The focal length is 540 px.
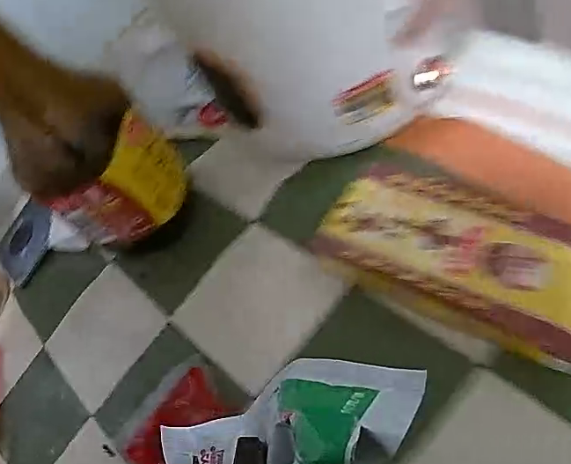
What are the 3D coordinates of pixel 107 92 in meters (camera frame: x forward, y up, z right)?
(0.276, 0.078, -0.095)

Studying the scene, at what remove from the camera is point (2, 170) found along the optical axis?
43.0 cm

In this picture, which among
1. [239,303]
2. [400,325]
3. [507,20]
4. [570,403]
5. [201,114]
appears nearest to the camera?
[570,403]

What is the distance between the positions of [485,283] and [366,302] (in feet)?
0.171

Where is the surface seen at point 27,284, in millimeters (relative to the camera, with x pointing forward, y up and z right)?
(333, -31, -172)

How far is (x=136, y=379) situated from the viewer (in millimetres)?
250

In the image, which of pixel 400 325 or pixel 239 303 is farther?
pixel 239 303

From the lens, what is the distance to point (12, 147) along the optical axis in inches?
10.26

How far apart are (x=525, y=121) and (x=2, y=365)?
1.084ft

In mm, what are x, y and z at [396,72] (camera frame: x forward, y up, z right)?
(262, 81, 55)

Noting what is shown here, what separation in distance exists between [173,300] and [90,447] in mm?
86

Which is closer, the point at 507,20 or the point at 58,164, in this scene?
the point at 58,164

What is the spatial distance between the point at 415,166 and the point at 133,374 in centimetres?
17.1

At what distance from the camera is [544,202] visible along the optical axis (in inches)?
8.48

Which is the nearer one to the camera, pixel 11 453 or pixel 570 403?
pixel 570 403

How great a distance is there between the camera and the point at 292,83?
0.851ft

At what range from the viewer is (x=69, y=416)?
25.5 cm

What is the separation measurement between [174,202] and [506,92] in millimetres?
189

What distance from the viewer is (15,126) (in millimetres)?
254

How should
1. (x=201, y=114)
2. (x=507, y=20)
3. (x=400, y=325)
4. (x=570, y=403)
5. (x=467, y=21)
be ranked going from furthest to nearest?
(x=507, y=20)
(x=201, y=114)
(x=467, y=21)
(x=400, y=325)
(x=570, y=403)

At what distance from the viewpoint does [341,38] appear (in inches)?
9.63

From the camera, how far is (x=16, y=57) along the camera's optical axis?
9.50 inches

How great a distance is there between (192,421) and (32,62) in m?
0.195
